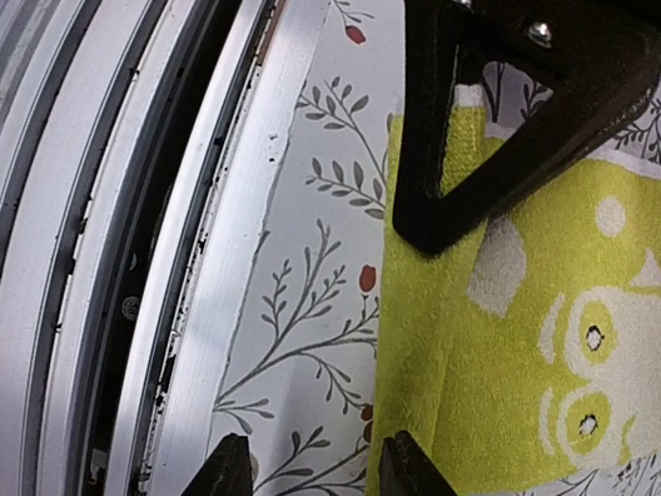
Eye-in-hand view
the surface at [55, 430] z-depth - 12.1 cm
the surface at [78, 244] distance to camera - 12.7 cm
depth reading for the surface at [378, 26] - 14.4 cm
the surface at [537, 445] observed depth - 13.2 cm
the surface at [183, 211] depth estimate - 14.1 cm
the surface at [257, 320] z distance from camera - 13.3 cm
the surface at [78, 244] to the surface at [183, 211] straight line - 3.9 cm
